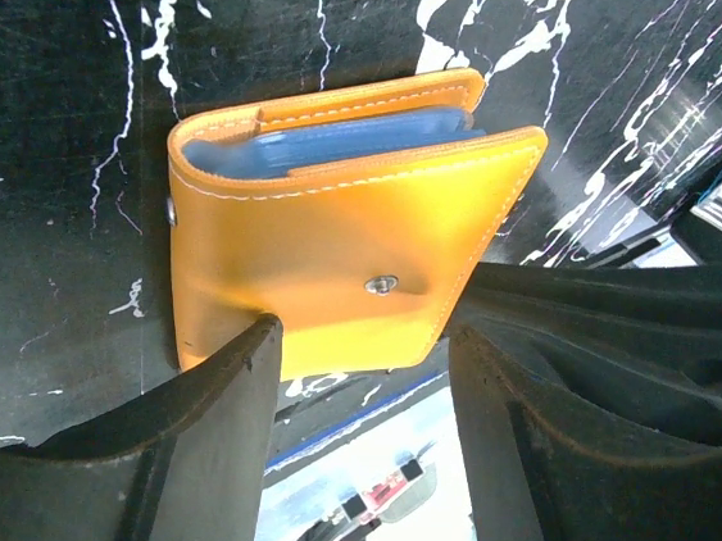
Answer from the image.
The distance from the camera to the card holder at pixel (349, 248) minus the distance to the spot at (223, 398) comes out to 2.7 centimeters.
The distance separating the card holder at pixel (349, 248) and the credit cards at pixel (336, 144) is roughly 2.4 centimeters.
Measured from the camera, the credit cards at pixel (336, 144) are 10.9 centimeters away.
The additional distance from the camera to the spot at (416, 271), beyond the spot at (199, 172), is 4.6 centimeters.
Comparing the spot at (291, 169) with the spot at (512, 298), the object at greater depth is the spot at (512, 298).
